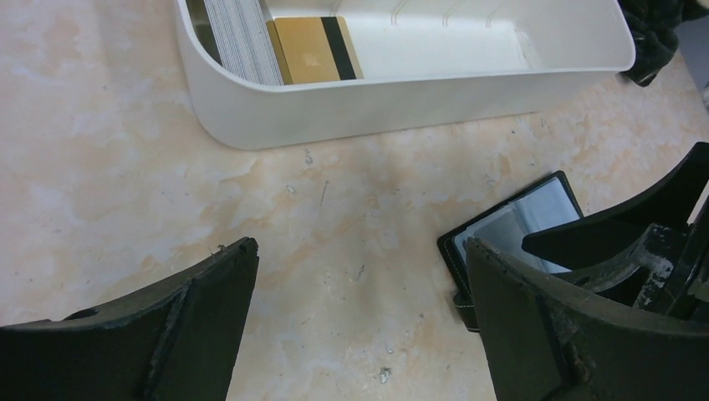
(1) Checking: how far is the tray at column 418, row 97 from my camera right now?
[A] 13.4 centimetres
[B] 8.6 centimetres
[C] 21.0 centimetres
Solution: C
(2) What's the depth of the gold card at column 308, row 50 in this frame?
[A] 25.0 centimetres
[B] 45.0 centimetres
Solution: A
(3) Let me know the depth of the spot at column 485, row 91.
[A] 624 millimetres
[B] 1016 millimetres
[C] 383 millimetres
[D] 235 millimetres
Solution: D
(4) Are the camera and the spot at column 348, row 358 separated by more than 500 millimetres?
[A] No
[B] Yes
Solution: A
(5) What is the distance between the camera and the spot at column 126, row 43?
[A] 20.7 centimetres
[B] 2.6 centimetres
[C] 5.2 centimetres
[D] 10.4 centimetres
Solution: A
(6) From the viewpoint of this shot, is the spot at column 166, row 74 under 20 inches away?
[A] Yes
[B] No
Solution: A
